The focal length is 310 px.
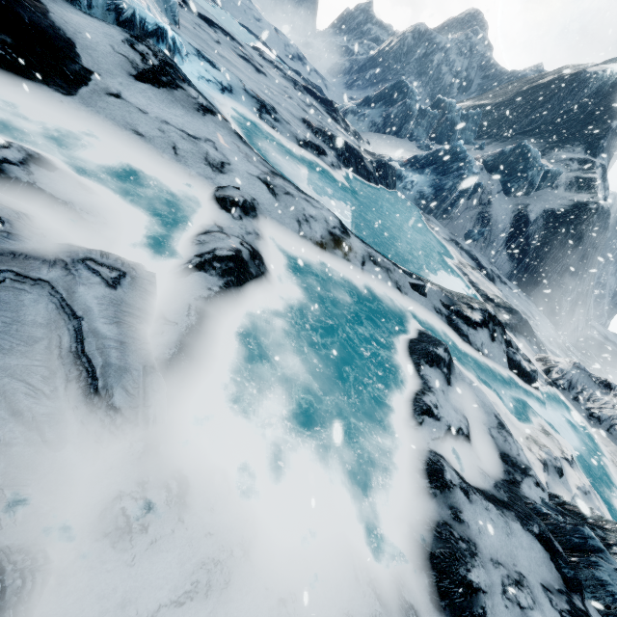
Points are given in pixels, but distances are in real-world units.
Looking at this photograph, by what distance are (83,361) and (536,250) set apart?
37398 mm

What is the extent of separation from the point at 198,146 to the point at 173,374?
17.2ft

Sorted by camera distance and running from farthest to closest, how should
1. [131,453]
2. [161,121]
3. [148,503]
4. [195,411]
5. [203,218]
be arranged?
[161,121], [203,218], [195,411], [131,453], [148,503]

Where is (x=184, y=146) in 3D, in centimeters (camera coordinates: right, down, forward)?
(-245, -321, 610)

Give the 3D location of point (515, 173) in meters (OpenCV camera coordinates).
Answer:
(21.45, -14.05, 32.00)

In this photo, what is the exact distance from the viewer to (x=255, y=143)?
10.5m

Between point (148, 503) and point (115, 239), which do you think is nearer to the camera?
point (148, 503)

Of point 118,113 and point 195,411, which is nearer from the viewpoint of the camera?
point 195,411

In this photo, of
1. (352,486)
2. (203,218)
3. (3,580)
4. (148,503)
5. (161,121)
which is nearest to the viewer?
(3,580)

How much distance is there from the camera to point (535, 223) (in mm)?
30812

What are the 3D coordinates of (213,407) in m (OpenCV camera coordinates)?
(-1.02, 1.07, 3.33)

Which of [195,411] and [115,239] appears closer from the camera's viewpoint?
[195,411]

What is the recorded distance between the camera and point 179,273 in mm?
4059

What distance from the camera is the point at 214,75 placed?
38.0ft

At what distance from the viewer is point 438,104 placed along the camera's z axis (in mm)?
41062

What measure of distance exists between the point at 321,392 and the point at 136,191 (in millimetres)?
4316

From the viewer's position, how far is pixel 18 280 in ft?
8.63

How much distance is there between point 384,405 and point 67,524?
14.2ft

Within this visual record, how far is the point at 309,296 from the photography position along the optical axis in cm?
608

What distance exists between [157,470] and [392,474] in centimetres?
309

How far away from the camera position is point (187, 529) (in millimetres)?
2350

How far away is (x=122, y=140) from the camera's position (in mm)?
5312

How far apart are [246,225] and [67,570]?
16.5 ft
